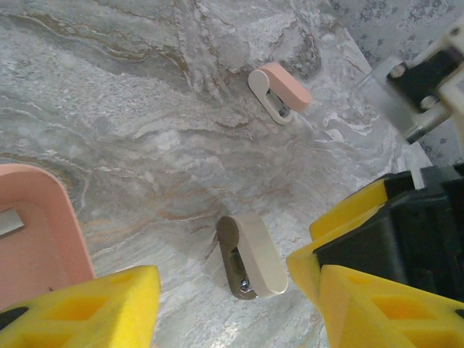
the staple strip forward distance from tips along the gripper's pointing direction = 6 centimetres
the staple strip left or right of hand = left
